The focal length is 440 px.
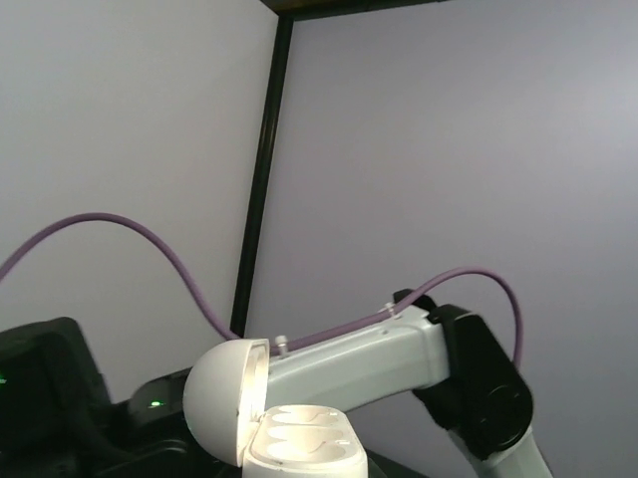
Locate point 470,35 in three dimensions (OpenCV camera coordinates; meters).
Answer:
(0.288, -0.390, 0.839)

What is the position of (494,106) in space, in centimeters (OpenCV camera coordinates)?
(32.4, -24.6, 81.2)

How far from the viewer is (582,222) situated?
29.03 inches

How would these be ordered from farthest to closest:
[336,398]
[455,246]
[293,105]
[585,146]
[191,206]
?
1. [293,105]
2. [191,206]
3. [455,246]
4. [585,146]
5. [336,398]

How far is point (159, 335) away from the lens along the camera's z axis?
0.900 m

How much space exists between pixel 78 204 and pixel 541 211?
2.602 ft

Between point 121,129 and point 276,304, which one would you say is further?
point 276,304

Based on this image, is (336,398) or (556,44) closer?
(336,398)

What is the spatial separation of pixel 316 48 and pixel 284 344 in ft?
2.825

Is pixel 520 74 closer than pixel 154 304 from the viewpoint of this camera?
Yes

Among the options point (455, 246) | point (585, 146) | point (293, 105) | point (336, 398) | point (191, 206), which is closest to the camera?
point (336, 398)

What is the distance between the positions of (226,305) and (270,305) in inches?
4.34

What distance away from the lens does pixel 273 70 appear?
41.37 inches

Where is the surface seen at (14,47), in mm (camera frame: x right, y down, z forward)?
(-431, -271, 593)

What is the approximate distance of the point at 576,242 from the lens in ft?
2.430

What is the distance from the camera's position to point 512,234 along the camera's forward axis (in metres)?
0.789

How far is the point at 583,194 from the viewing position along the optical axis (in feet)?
2.421

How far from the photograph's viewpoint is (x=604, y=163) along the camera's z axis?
0.725m

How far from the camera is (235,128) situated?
987mm

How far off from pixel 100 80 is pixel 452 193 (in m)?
0.658

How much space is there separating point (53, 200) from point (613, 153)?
90.7 cm

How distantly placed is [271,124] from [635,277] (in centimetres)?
79.2

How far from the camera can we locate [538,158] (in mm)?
773
